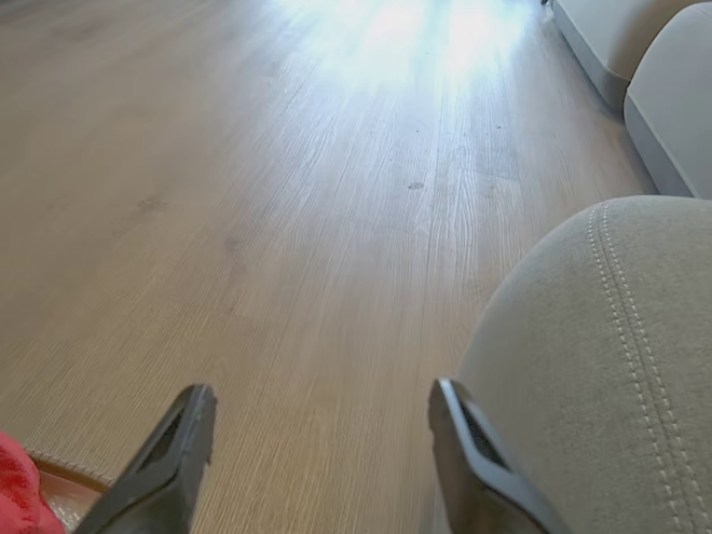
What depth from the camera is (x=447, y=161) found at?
1.175 m

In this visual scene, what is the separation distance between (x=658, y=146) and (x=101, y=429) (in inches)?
46.14

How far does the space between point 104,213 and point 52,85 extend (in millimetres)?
538

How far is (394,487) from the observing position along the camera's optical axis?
0.544m

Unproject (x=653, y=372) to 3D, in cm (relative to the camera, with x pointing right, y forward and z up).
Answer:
(13.0, 24.2, -4.7)

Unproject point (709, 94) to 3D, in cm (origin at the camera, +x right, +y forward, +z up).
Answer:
(63.4, 102.9, 30.8)

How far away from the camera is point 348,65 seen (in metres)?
1.565

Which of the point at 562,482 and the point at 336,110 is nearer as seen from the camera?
the point at 562,482

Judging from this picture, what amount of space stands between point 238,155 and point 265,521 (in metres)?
0.739

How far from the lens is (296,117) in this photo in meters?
1.235

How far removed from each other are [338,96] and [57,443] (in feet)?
3.541

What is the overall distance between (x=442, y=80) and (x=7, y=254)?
1236mm

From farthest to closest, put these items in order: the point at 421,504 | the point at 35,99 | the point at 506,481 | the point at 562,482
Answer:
the point at 35,99, the point at 421,504, the point at 562,482, the point at 506,481

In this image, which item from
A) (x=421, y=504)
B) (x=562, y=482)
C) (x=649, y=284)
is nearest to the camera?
(x=562, y=482)

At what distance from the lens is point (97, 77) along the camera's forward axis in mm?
1237

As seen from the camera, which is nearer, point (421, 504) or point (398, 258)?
point (421, 504)

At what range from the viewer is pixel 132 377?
591 mm

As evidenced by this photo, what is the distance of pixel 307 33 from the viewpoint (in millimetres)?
1741

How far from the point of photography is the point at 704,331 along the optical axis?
25.4 centimetres

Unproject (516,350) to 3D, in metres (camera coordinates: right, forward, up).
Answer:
(0.101, 0.345, -0.054)

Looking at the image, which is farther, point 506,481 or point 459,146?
point 459,146

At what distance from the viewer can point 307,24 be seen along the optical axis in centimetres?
181.9

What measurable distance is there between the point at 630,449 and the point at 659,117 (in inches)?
45.98
